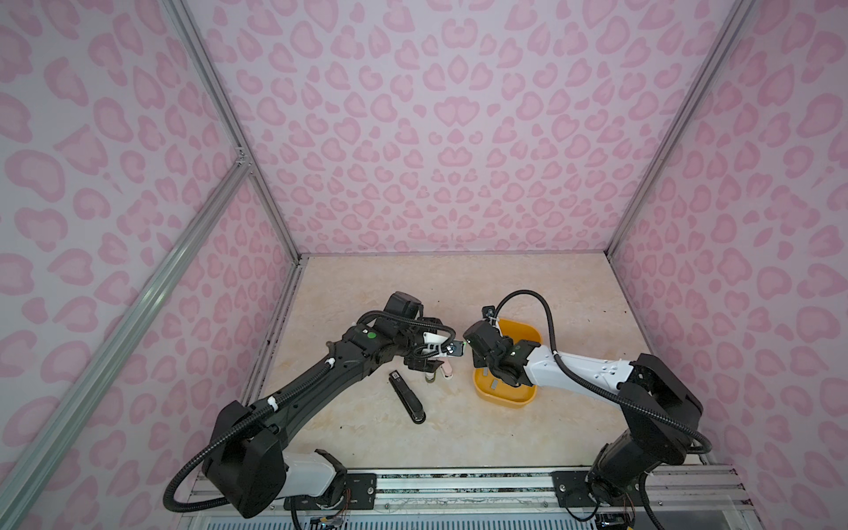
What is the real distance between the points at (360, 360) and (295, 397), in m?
0.111
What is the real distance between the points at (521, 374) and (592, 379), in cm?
14.4
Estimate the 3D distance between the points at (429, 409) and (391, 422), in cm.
10.1
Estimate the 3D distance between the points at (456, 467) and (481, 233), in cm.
75.9
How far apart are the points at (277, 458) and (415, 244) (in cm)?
91.0
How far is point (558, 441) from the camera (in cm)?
82.3
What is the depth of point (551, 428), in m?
0.844
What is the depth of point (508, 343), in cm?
69.8
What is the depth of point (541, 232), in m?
1.209
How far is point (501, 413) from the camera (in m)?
0.865
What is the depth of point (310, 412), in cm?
47.9
